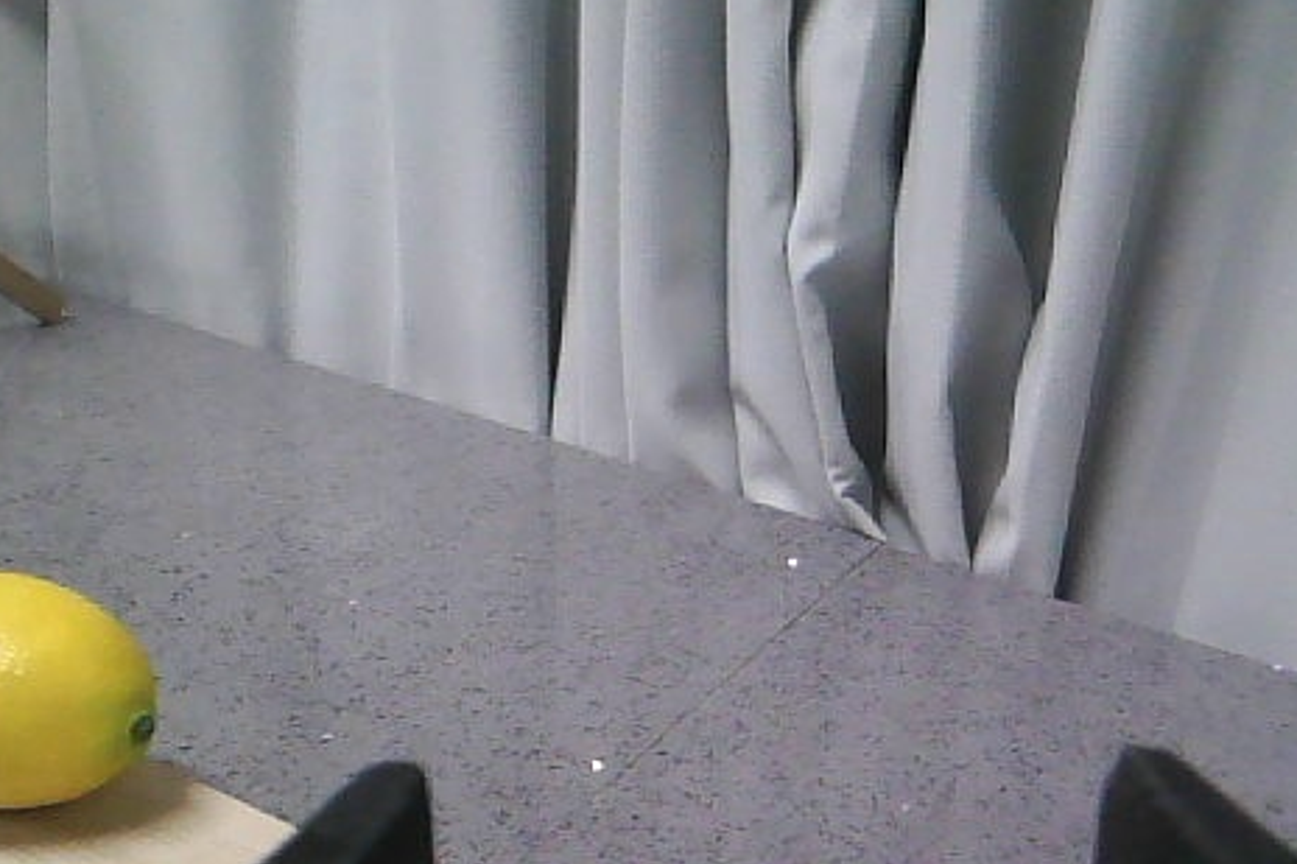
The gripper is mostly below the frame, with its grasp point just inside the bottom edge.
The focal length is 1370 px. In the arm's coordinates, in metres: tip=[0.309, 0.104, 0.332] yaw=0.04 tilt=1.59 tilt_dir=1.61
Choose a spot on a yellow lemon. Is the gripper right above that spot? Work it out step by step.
Yellow lemon: at (12, 683)
Going straight down, the gripper lands: below the picture
Offset right in the picture ≈ -0.192 m
Offset up in the picture ≈ 0.227 m
Picture right, in the arm's axes = (cos(yaw), sin(yaw)) = (cos(0.04), sin(0.04)) = (0.999, 0.040)
Picture up, in the arm's axes = (-sin(yaw), cos(yaw)) = (-0.040, 0.999)
Move = offset right · picture right + offset up · picture up = -0.192 · (0.999, 0.040) + 0.227 · (-0.040, 0.999) = (-0.201, 0.219) m
Target = tip + move = (0.309, 0.104) + (-0.201, 0.219) = (0.108, 0.323) m
Distance to move = √((-0.201)² + 0.219²) = 0.297 m
Lined up (within 0.02 m)? 0.297 ≥ 0.02, so no
